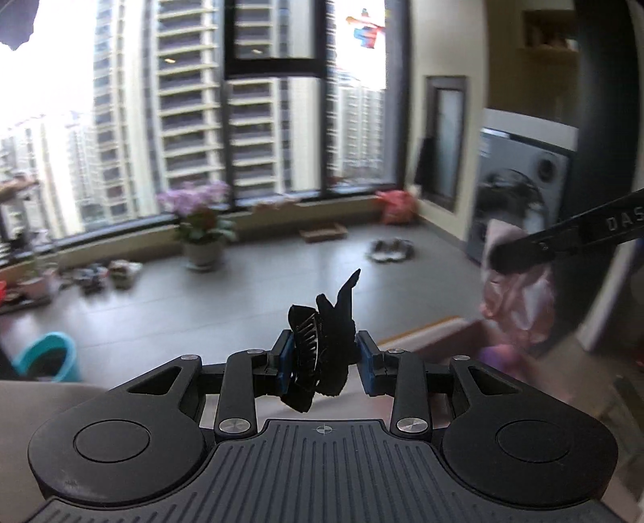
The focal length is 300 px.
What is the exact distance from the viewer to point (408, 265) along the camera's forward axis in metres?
1.795

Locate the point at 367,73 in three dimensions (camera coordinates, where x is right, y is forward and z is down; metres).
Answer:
(0.340, 1.944, -1.515)

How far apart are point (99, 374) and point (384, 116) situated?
2566mm

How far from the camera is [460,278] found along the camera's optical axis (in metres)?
1.667

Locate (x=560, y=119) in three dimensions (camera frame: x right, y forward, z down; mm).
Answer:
(1678, 1422, -1066)

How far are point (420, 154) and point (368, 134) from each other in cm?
45.1

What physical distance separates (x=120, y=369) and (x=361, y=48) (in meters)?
2.527

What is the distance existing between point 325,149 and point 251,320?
54.97 inches

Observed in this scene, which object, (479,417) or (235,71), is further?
(235,71)

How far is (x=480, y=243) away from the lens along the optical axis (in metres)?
1.729

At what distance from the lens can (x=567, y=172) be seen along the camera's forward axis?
1034 mm

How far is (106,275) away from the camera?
1.591 meters

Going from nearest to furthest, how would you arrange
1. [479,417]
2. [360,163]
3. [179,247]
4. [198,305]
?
[479,417], [198,305], [179,247], [360,163]

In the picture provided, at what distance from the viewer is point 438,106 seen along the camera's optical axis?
1.851 metres

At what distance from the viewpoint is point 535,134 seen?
1168 mm

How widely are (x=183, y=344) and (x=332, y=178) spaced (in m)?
1.660

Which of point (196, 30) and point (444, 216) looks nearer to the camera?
point (196, 30)

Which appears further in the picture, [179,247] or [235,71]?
[179,247]

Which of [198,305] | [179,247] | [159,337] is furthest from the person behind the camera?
[179,247]

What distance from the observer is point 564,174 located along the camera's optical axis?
104.8cm

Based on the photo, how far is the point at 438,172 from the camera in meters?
2.063

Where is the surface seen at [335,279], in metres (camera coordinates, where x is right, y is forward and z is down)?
(0.069, 1.669, 0.050)

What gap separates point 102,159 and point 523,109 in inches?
112.43
